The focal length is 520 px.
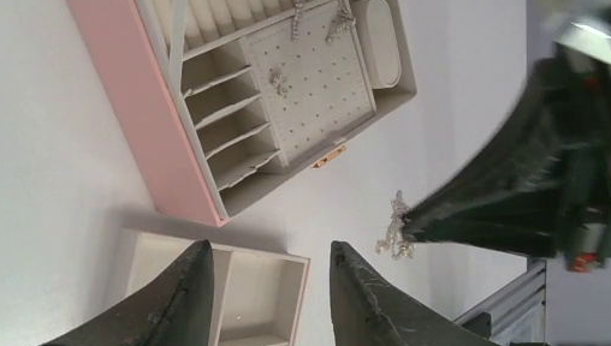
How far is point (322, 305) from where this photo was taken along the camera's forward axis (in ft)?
1.679

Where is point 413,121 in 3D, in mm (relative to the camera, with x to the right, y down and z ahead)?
(122, -58, 602)

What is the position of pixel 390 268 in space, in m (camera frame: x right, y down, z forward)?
(0.095, 0.109, 0.589)

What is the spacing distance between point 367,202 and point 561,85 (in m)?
0.335

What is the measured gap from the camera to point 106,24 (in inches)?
12.07

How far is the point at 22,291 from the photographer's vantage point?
0.312 meters

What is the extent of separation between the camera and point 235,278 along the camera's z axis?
42.4 centimetres

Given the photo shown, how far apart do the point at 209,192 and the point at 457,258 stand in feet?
1.541

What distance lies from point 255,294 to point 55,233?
0.178 meters

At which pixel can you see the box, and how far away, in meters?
(136, 81), 0.311 meters

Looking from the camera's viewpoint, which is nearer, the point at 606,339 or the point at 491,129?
the point at 491,129

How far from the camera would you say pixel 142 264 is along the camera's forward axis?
0.364m

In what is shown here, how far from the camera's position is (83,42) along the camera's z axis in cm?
33.4

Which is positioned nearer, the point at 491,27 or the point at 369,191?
the point at 369,191

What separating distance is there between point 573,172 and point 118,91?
265mm

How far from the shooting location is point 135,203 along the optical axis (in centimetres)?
36.4

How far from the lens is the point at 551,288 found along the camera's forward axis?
0.905m

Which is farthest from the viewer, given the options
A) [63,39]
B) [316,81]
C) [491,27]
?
[491,27]
